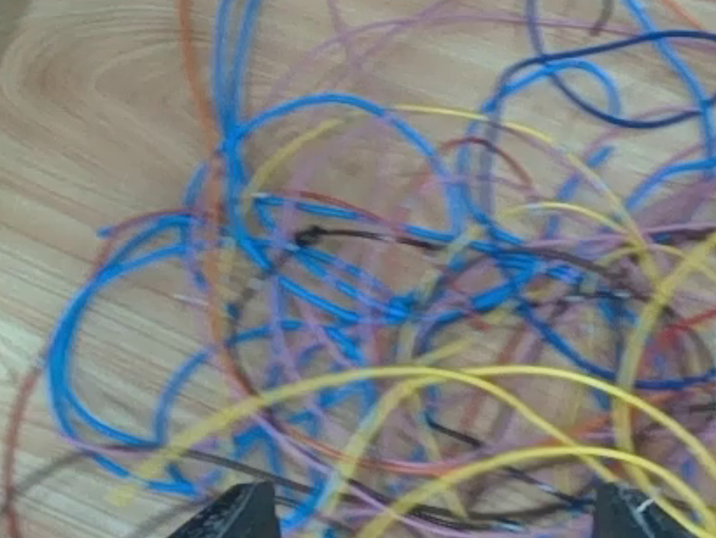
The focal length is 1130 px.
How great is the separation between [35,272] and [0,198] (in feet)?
0.080

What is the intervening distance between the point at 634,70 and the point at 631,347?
0.084 meters

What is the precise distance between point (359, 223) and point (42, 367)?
93mm

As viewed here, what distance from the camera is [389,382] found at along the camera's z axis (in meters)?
0.296

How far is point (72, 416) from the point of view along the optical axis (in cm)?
30.0

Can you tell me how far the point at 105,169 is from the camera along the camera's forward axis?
0.325 m

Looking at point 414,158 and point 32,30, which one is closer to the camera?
point 414,158

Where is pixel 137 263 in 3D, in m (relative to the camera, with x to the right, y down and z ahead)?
(-0.058, -0.001, 0.307)

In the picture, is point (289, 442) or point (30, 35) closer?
point (289, 442)

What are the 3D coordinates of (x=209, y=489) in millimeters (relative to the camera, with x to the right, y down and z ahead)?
(-38, 57, 291)

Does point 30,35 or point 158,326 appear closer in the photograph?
point 158,326

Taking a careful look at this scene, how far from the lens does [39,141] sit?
329mm

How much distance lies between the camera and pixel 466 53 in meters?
0.331

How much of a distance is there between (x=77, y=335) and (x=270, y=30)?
0.104 metres

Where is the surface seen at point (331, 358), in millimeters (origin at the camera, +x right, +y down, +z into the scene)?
(-7, 24, 300)

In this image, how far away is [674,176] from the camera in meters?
0.314

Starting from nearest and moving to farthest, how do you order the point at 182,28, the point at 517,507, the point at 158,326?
1. the point at 517,507
2. the point at 158,326
3. the point at 182,28

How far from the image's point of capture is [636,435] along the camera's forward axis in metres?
0.285

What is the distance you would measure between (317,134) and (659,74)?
9.9 centimetres

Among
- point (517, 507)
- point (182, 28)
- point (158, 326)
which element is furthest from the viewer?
point (182, 28)

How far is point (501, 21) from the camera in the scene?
0.334 m

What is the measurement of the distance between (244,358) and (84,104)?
89 millimetres

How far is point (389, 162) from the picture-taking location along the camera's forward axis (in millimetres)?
320
